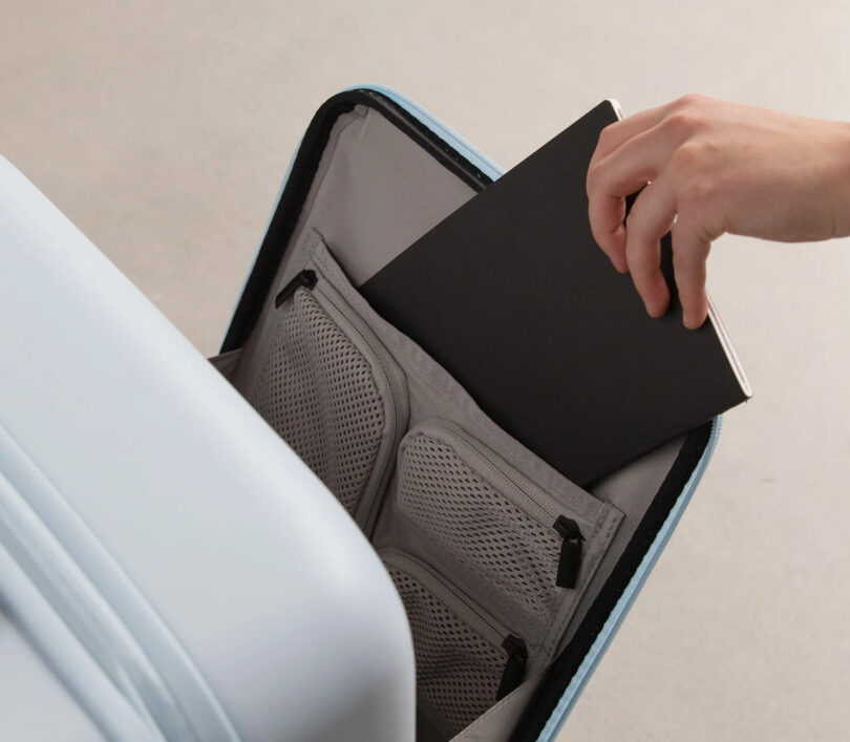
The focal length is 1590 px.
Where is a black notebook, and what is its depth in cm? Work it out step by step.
Pixel: (555, 319)
Opposite edges: (448, 218), (681, 432)
Size in the image = sqrt((681 - 448)^2 + (432 - 218)^2) = 316 px
Actual size: about 17.5 cm
Distance = focal length * actual size / size in the image = 1590 * 17.5 / 316 = 88.1 cm
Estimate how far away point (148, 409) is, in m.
0.606
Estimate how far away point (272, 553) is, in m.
0.593
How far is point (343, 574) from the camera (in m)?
0.600
